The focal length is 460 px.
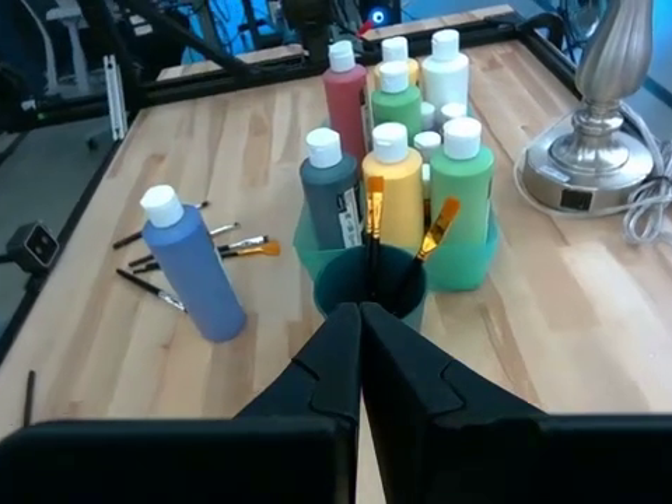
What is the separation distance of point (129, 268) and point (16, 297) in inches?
65.97

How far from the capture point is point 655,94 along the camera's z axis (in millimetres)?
2132

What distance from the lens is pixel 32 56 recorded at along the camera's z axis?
2.679 metres

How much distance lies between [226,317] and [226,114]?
491 millimetres

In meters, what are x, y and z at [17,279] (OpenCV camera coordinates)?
(-1.381, 0.118, 1.916)

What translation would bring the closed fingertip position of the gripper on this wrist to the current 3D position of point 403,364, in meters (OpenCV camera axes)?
(0.003, 0.000, -0.037)

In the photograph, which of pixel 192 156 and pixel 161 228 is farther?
pixel 192 156

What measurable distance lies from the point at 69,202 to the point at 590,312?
2502 mm

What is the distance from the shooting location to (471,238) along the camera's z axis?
15.52 inches

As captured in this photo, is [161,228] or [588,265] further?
[588,265]

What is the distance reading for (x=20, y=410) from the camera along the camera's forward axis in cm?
41.7

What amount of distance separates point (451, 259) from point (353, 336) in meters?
0.343

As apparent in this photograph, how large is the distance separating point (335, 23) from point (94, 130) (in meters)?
2.492

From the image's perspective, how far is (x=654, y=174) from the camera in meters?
0.468

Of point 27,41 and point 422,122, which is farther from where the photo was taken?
point 27,41

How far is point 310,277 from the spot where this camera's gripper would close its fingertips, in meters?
0.378

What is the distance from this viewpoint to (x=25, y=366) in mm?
455

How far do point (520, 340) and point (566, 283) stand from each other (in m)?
0.082

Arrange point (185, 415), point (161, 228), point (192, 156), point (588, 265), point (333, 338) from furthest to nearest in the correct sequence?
point (192, 156)
point (588, 265)
point (185, 415)
point (161, 228)
point (333, 338)

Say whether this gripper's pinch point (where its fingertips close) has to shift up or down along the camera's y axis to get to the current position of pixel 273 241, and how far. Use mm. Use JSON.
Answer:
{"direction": "up", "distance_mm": 30}

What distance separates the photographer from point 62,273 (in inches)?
21.70

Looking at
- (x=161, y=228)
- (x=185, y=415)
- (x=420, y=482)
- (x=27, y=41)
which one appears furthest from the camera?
(x=27, y=41)

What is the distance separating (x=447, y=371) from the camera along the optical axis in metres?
0.071

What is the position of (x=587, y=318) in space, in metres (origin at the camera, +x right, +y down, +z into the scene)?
(0.219, 0.058, 0.400)

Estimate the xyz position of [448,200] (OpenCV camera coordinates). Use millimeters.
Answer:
(84, -38, 342)

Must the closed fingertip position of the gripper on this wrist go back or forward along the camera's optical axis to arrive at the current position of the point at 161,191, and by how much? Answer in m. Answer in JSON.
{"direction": "forward", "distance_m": 0.240}

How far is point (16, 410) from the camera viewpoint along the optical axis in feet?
1.372
